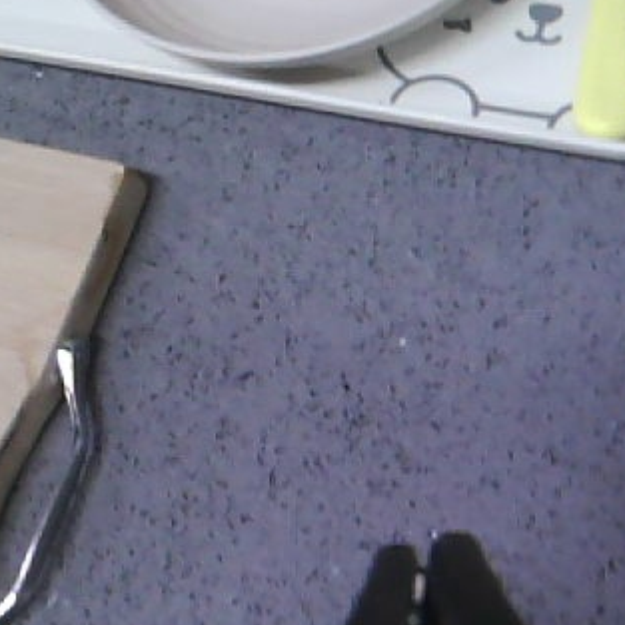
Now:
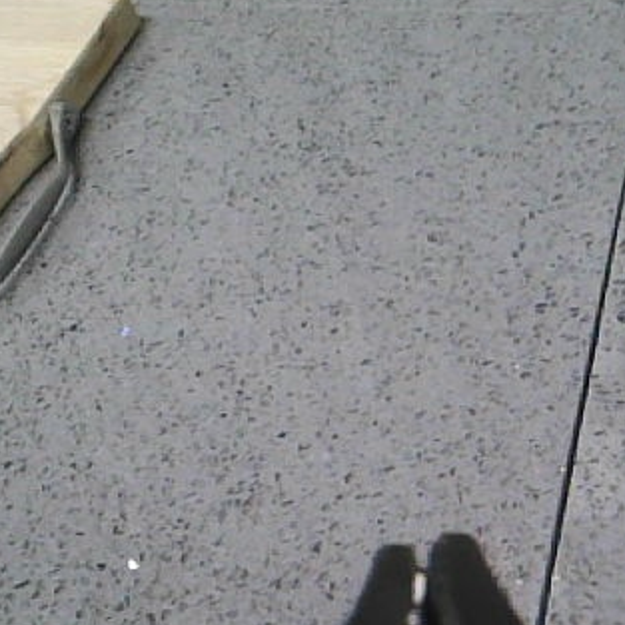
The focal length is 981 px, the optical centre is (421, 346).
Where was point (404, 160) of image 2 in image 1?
[460, 456]
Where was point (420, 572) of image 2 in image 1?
on the gripper
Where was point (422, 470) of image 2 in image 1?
out of view
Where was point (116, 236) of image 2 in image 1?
[150, 526]
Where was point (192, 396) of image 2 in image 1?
out of view
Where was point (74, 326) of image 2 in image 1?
out of view
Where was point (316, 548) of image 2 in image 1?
out of view
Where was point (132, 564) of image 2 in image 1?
out of view
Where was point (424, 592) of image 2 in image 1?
on the gripper
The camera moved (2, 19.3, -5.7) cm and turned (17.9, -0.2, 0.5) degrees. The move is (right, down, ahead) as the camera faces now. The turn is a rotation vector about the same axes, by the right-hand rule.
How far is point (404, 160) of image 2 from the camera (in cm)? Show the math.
Match in image 1: (460, 456)
Lens distortion: small
Without the rotation = (460, 456) rotated by (-17.9, 0.2, -0.5) degrees = (470, 789)
Parallax in y = 789 − 160 = 629 px
Pixels from centre = 789 − 346 = 443 px
Depth = (focal length × move down − pixels from centre × move ahead) ÷ parallax = (981 × 19.3 − 443 × (-5.7)) ÷ 629 = (18933.3 − (-2525.1)) ÷ 629 = 21458.4 ÷ 629 = 34.1 cm
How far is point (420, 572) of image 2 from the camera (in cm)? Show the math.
Match in image 1: it moves with the camera, so can't triangulate
Estimated depth ≈ 10.5 cm
